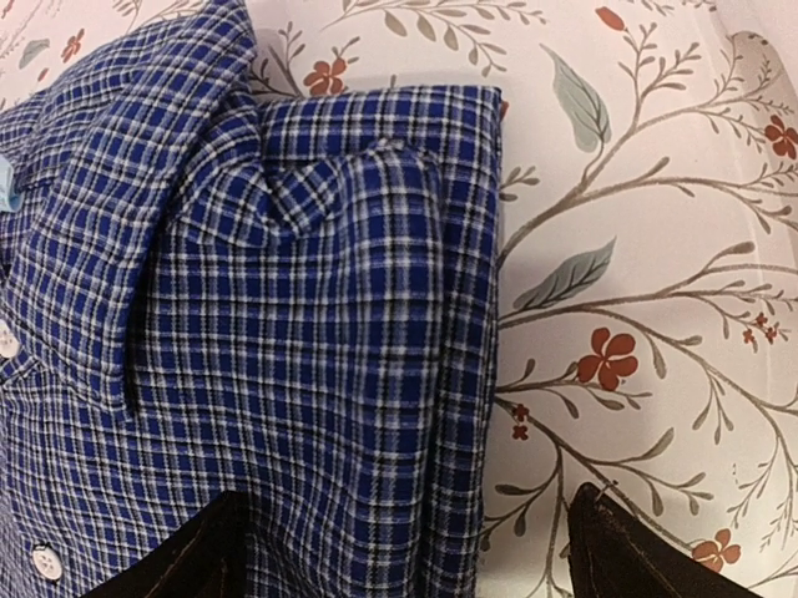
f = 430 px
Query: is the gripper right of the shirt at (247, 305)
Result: Yes.
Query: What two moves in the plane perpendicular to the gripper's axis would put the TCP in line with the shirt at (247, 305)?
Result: 3.8 centimeters left / 4.4 centimeters up.
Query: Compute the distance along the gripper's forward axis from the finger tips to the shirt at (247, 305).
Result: Approx. 2.5 centimeters.
